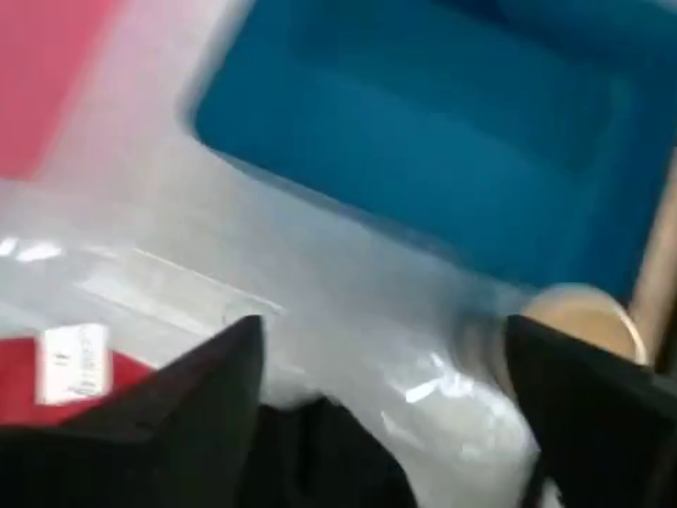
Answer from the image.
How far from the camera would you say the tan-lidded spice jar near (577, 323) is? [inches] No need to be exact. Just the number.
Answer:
8
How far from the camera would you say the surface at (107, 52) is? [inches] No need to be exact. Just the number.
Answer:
13
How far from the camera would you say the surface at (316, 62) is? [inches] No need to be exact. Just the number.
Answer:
13
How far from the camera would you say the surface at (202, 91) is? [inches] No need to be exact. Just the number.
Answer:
13
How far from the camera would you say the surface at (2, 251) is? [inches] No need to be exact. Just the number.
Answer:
12
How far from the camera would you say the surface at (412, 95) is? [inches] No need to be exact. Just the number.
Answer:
13
